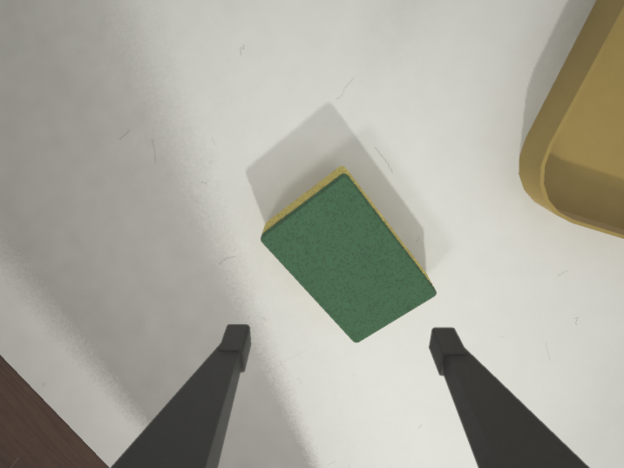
Depth to the sponge at (347, 256), please.
[A] 23.2 cm
[B] 14.2 cm
A
Can you tell me which is farther away, the point at (194, 28) or the point at (519, 220)?
[A] the point at (194, 28)
[B] the point at (519, 220)
B
Please tell me the depth of the point at (389, 211) as seen from the camera.
[A] 11.9 cm
[B] 24.7 cm
[C] 51.0 cm
[D] 105.4 cm
B
Where along the depth axis is the point at (552, 95), counting from the camera?
[A] 4.9 cm
[B] 21.3 cm
[C] 8.0 cm
[D] 13.0 cm
B
Roughly how much farther back than the point at (330, 152) is the point at (370, 427)?
[A] 21.4 cm
[B] 14.0 cm
[C] 9.1 cm
C
The point at (519, 220) from the point at (194, 28), distance?
[A] 36.3 cm
[B] 58.0 cm
[C] 22.7 cm
[D] 92.6 cm
C
